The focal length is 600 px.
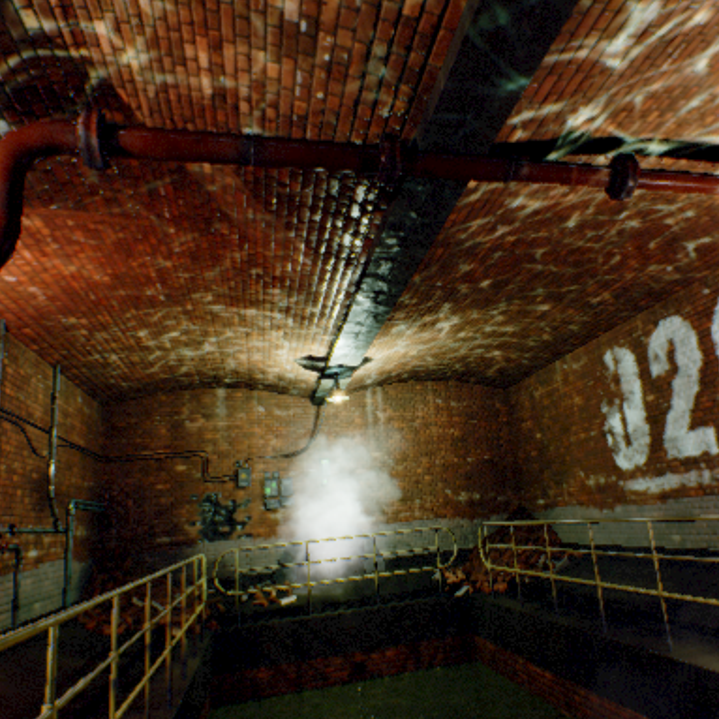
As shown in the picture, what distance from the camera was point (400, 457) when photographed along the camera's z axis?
1427 centimetres

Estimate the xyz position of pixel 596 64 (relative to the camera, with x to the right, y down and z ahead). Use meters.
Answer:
(1.70, -2.11, 4.12)

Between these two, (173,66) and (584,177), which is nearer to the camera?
(173,66)

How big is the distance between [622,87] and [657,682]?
5.63 meters

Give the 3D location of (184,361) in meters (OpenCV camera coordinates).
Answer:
(-3.17, 0.04, 11.73)

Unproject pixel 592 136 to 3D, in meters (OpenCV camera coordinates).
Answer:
(2.08, -1.98, 5.11)

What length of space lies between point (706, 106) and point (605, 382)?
6411 millimetres

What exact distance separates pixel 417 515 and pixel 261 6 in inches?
468

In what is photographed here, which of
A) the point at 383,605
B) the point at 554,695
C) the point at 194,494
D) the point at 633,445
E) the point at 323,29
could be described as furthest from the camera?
the point at 194,494

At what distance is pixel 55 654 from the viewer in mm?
2851

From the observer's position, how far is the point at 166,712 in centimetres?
601

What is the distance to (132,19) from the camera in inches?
157

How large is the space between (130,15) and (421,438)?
11634 mm

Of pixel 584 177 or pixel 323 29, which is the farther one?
pixel 584 177

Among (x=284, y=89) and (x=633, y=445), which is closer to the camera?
(x=284, y=89)

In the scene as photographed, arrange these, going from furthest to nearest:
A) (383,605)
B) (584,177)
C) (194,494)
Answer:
1. (194,494)
2. (383,605)
3. (584,177)

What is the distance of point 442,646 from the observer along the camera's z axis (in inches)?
439

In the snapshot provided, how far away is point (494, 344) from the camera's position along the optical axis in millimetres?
11890

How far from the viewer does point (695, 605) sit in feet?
23.0

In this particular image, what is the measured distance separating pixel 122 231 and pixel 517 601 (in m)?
8.09

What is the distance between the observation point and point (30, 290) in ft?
25.1

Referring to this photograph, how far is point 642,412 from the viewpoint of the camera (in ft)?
31.0

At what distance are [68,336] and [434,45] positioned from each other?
7438mm
